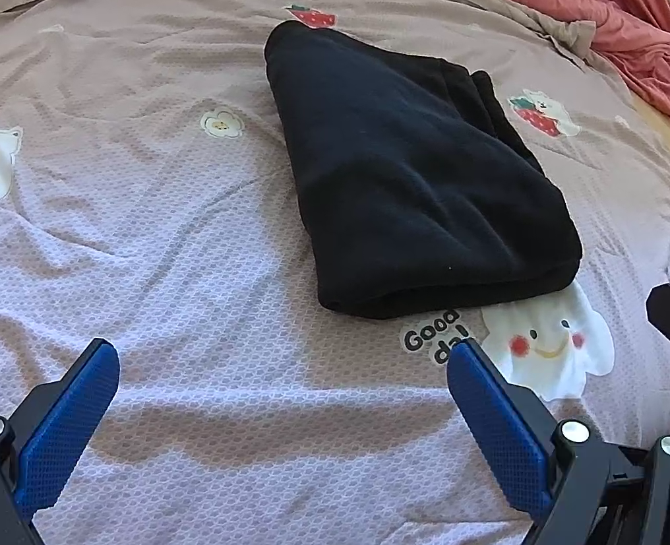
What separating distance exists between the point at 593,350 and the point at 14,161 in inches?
18.25

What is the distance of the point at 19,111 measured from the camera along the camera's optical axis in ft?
0.842

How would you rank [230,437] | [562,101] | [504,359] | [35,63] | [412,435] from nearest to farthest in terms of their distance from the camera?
[230,437], [412,435], [504,359], [35,63], [562,101]

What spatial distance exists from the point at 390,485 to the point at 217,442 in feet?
0.294

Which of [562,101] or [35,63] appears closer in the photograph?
[35,63]

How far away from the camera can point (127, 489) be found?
0.510 feet

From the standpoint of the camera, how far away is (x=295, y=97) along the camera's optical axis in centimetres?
26.2

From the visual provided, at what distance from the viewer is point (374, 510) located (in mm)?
181

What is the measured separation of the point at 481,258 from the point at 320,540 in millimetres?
177

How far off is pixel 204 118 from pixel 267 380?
0.211 m

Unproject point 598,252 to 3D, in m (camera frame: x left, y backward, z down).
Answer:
(-0.240, -0.313, -0.012)

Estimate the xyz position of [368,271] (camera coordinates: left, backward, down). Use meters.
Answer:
(-0.017, -0.207, 0.000)

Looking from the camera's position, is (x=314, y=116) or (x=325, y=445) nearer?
(x=325, y=445)

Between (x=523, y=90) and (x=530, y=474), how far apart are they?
487 millimetres

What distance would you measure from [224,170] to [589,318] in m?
0.296

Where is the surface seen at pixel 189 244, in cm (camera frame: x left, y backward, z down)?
(8.7, -23.3, -1.6)

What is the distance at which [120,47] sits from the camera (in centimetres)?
31.8

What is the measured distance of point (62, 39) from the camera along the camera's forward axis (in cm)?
30.8

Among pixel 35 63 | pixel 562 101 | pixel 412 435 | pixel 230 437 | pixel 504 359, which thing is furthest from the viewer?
pixel 562 101

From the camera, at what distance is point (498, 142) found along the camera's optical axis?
267mm

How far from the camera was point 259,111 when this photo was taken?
0.309 m

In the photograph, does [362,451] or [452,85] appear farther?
[452,85]

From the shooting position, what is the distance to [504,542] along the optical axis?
0.179 metres
